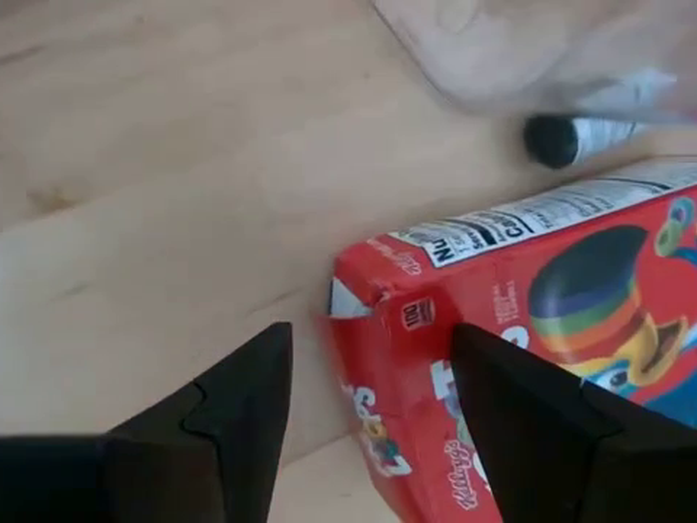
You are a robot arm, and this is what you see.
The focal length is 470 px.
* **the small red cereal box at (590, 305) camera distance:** 0.118 metres
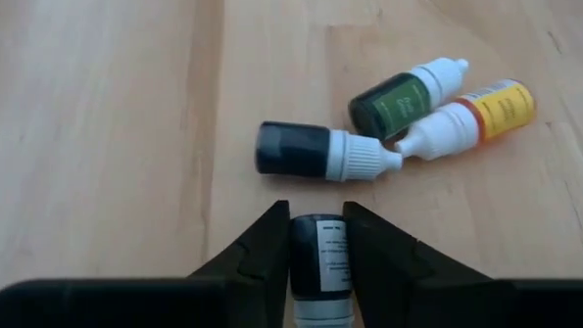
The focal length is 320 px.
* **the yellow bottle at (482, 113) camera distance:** 0.098 metres
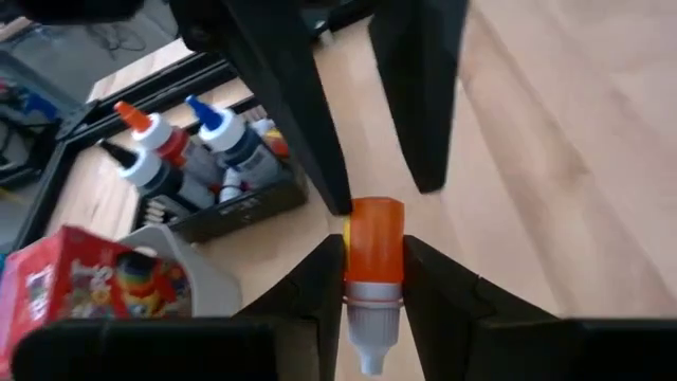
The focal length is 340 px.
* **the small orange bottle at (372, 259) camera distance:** 0.096 metres
